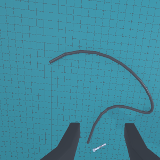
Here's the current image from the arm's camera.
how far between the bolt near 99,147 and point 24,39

~195 mm

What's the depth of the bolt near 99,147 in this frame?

~187 mm

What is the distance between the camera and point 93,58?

~165 mm

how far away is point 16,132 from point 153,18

~265 mm

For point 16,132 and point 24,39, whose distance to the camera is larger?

Point 16,132

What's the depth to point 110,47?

~158 mm

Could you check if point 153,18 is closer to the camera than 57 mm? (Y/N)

N

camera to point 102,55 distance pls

~157 mm

